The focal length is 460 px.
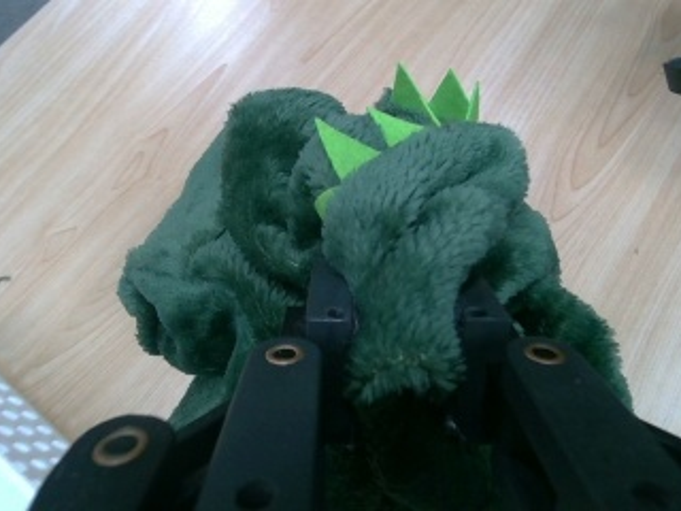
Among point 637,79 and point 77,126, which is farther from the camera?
point 77,126

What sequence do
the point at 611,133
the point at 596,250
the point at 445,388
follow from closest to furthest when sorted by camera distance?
the point at 445,388, the point at 596,250, the point at 611,133

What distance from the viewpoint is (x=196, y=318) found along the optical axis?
0.383 feet

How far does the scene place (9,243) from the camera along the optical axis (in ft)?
1.087

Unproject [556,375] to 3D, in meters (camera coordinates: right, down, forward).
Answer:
(0.031, 0.017, 0.066)

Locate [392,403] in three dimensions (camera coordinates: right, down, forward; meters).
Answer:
(0.009, 0.025, 0.078)

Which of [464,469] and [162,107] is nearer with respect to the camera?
[464,469]

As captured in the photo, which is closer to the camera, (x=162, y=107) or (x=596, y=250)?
(x=596, y=250)

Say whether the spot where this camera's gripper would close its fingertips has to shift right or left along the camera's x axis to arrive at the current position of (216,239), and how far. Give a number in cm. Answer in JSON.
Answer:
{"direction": "left", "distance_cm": 4.3}

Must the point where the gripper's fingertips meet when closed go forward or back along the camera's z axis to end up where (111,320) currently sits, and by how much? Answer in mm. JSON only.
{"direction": "forward", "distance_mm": 192}

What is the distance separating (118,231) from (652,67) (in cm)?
40.3

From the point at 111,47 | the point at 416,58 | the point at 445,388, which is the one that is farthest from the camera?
the point at 111,47

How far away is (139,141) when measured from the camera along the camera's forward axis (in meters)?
0.350

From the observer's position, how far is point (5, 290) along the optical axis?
12.59 inches

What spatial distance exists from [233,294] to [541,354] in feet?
0.237

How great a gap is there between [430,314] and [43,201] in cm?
35.6

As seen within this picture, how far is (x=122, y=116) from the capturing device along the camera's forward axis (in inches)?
14.15

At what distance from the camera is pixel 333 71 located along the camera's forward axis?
1.169 feet

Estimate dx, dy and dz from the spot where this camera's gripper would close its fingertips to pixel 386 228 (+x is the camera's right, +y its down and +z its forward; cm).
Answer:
(-0.1, -1.3, -2.7)

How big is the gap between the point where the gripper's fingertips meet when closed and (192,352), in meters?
0.054

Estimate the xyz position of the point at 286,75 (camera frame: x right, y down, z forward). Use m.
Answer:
(-0.042, -0.140, 0.358)

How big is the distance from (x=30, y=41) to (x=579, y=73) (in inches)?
17.67

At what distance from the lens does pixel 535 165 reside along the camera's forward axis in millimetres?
316

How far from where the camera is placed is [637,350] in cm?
27.1

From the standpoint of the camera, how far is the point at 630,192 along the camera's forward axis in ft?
0.995

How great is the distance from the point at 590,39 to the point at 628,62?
33mm

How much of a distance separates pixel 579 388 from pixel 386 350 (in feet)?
0.098
